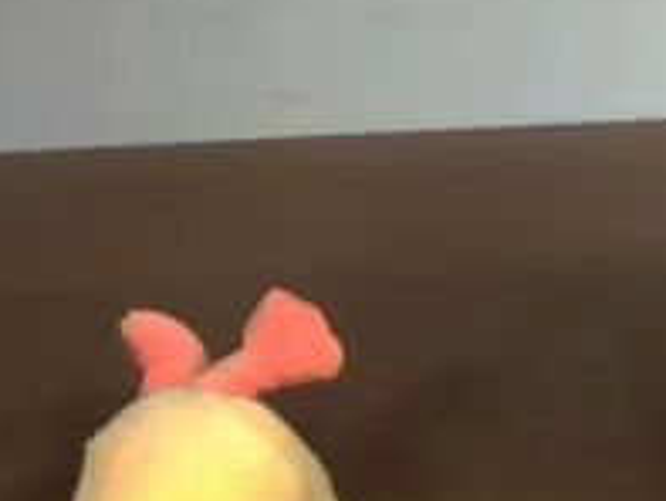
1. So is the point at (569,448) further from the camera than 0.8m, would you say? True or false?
false
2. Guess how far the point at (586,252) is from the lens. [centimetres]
approx. 49.0cm
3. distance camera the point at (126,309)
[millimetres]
approx. 490mm
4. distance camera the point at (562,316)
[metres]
approx. 0.448m
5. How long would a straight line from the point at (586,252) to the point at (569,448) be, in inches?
approx. 5.4in
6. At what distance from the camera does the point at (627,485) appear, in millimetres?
approx. 355mm
